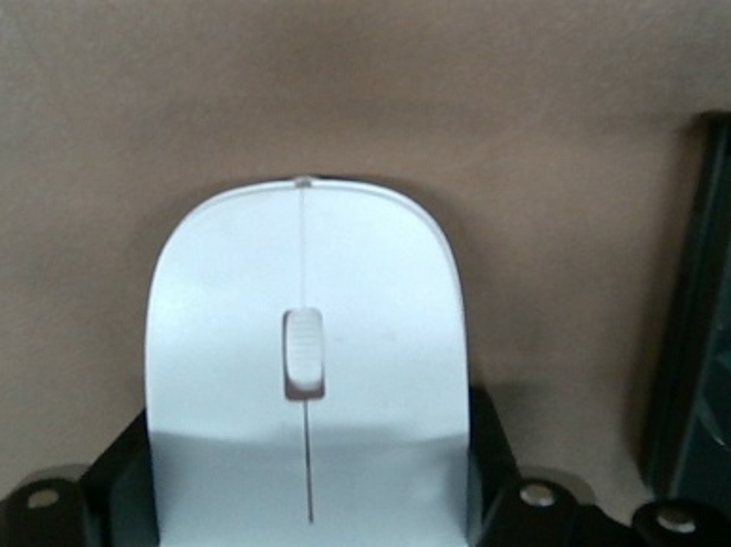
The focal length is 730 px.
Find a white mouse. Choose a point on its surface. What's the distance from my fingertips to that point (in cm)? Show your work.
Where the fingertips would meet: at (320, 450), depth ≈ 16.4 cm
White mouse: at (308, 412), depth ≈ 12.8 cm
Forward = object depth − fingertip depth = 12.8 − 16.4 = -3.6 cm
Right of the fingertips ≈ 0.0 cm
Down from the fingertips ≈ -2.1 cm
Straight-line distance = √(forward² + right² + down²) = √((-3.6)² + 0.0² + (-2.1)²) = 4.2 cm
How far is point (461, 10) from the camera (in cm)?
12.9
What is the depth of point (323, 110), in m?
0.13
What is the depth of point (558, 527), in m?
0.11
